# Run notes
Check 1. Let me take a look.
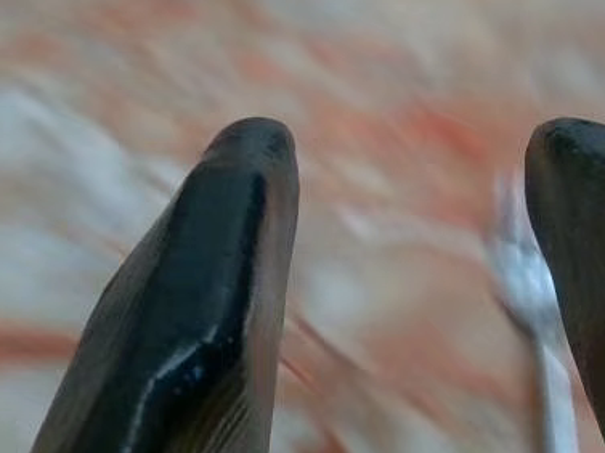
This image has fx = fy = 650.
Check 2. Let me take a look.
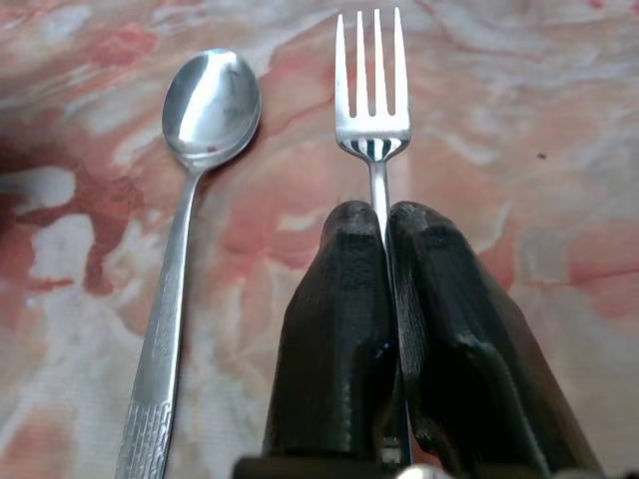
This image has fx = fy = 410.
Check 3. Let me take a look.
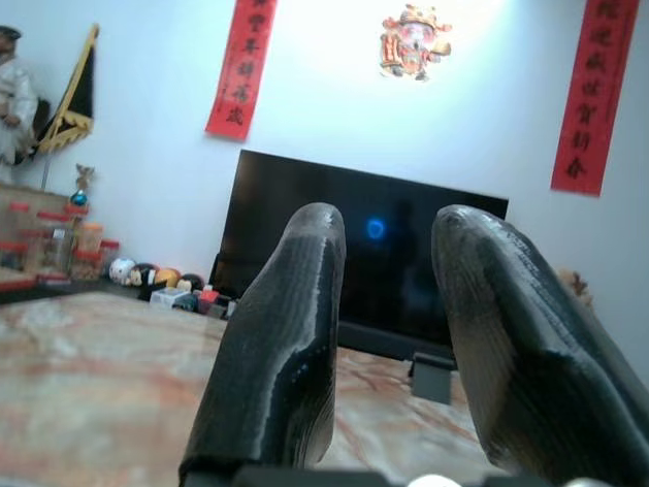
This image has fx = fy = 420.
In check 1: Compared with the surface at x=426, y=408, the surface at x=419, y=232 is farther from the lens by 4.7 centimeters.
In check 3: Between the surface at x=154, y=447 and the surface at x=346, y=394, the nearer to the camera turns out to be the surface at x=154, y=447.
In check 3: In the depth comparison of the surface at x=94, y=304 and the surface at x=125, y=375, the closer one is the surface at x=125, y=375.
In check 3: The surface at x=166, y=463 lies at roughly 36.3 centimeters from the camera.
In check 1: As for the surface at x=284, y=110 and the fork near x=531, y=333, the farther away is the surface at x=284, y=110.
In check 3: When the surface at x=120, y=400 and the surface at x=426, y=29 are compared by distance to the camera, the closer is the surface at x=120, y=400.
